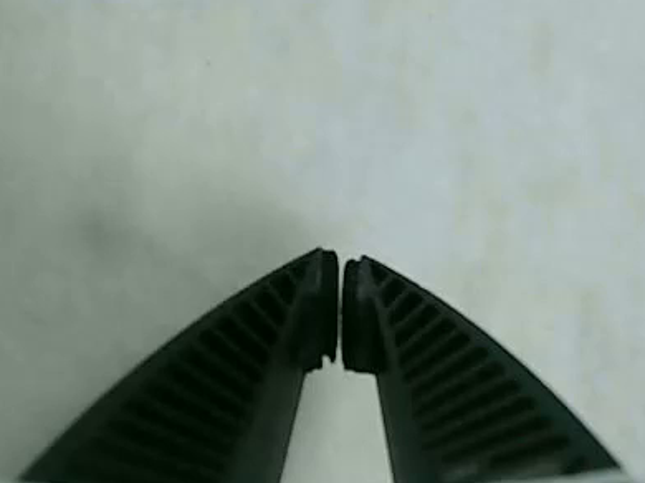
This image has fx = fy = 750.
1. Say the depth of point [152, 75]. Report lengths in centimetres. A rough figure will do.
The distance from the camera to point [152, 75] is 15 cm.
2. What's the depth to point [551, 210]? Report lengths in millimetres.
Point [551, 210] has a depth from the camera of 150 mm.
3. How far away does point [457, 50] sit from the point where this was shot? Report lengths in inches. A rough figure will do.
Point [457, 50] appears at a camera distance of 6 in.
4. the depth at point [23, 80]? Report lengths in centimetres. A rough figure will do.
Point [23, 80] sits 15 cm from the camera.
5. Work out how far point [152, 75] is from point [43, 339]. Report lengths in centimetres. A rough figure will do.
Measured point to point, point [152, 75] and point [43, 339] are 5 cm apart.
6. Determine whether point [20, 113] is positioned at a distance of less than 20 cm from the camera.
yes
